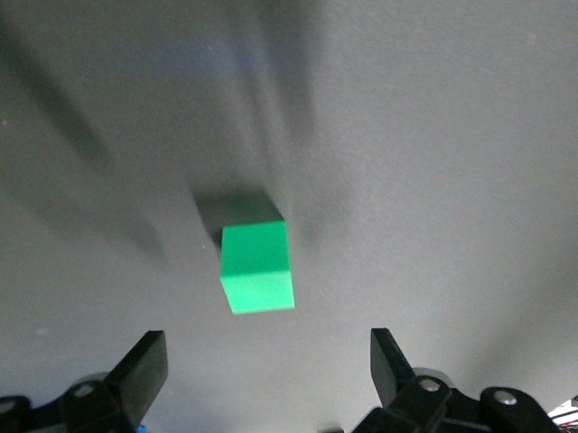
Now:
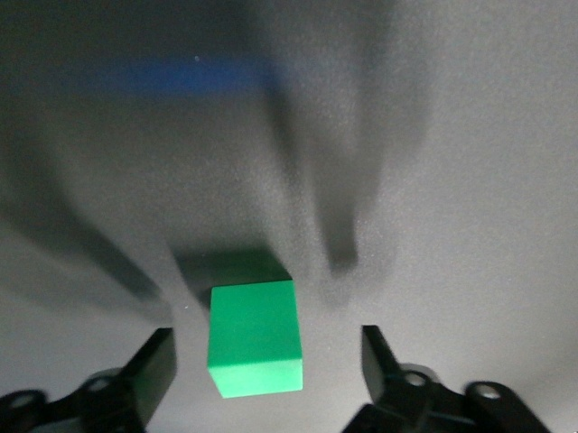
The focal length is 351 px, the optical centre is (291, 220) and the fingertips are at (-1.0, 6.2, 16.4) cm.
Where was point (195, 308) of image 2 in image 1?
[210, 247]
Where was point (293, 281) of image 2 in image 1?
[284, 221]
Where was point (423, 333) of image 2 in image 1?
[398, 276]
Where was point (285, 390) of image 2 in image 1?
[281, 306]
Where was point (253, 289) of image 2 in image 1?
[254, 228]
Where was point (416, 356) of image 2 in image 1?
[397, 302]
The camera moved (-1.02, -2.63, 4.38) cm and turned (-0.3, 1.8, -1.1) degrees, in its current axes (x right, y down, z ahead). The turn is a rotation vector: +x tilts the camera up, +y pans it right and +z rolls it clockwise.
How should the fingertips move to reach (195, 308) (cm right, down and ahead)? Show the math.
In image 1: (210, 247)
Lens distortion: small
With the camera's turn undone = (210, 247) rotated by (0.3, -1.8, 1.1) degrees = (198, 244)
Parallax in y = 244 - 308 = -64 px
Pixels from centre = 244 - 220 = 24 px
Depth = (focal length * move down - pixels from centre * move ahead) / parallax = (351 * (-2.63) - 24 * 4.38) / (-64) = (-923.13 - 105.12) / (-64) = -1028.25 / (-64) = 16.1 cm
Right of the camera = (x - centre x) * depth / focal length = (195 - 291) * 16.1 / 351 = -4.4 cm
Down from the camera = (y - centre y) * depth / focal length = (308 - 220) * 16.1 / 351 = 4.0 cm
From the fingertips = (right, down, depth) - fingertips = (-4.4, 4.0, 16.1) - (-1.0, 6.2, 16.4) = (-3.4, -2.2, -0.3) cm
Is that point where the fingertips would close? no
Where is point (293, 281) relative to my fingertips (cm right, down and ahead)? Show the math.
In image 1: (284, 221)
Lens distortion: small
With the camera's turn undone = (284, 221) rotated by (0.3, -1.8, 1.1) degrees = (273, 219)
Parallax in y = 219 - 281 = -62 px
Pixels from centre = 219 - 220 = -1 px
Depth = (focal length * move down - pixels from centre * move ahead) / parallax = (351 * (-2.63) - (-1) * 4.38) / (-62) = (-923.13 - (-4.38)) / (-62) = -918.75 / (-62) = 14.8 cm
Right of the camera = (x - centre x) * depth / focal length = (293 - 291) * 14.8 / 351 = 0.1 cm
Down from the camera = (y - centre y) * depth / focal length = (281 - 220) * 14.8 / 351 = 2.6 cm
From the fingertips = (right, down, depth) - fingertips = (0.1, 2.6, 14.8) - (-1.0, 6.2, 16.4) = (1.1, -3.6, -1.6) cm
Is that point where the fingertips would close? no
